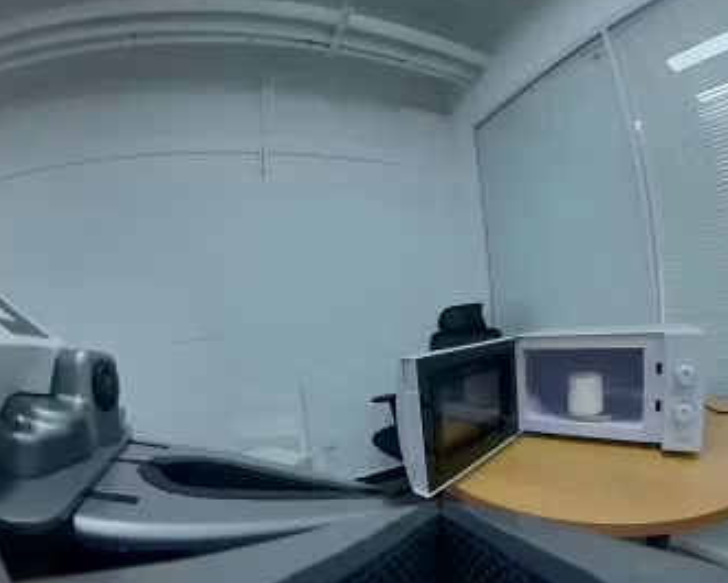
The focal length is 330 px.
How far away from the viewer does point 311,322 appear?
2064 millimetres

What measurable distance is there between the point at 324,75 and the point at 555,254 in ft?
6.69

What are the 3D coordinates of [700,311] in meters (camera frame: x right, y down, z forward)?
(1.236, 0.019, 0.853)

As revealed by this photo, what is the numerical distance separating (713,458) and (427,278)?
6.490 ft

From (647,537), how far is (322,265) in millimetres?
2038

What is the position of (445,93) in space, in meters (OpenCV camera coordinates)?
(0.602, -1.662, 2.578)

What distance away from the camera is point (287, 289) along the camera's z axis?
2.06m

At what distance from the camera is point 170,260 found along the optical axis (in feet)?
6.31

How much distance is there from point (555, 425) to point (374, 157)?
2153mm

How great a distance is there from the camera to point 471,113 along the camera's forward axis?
2273 mm

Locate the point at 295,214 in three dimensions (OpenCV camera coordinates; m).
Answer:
(-0.433, -0.486, 2.153)

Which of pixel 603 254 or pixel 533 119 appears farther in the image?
pixel 533 119

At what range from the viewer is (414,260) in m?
2.30

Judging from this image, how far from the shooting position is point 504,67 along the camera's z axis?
1.91 m

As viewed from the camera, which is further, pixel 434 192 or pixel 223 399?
pixel 434 192

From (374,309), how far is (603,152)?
1573mm

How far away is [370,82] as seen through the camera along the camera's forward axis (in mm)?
2438

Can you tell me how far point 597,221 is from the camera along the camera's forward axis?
1342mm

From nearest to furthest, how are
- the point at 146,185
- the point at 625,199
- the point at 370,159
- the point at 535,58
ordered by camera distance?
the point at 625,199
the point at 535,58
the point at 146,185
the point at 370,159

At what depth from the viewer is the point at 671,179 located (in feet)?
3.16

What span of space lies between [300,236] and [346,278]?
38.7 cm

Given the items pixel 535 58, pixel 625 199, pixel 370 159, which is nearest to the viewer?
pixel 625 199

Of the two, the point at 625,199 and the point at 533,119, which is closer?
the point at 625,199
